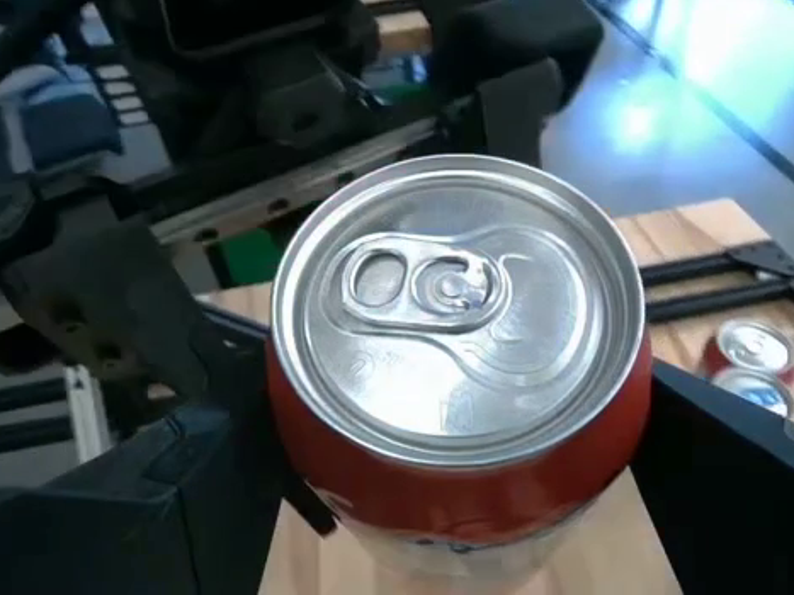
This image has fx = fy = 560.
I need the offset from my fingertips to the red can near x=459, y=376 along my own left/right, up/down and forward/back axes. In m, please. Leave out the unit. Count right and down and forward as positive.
(-0.005, -0.017, -0.028)
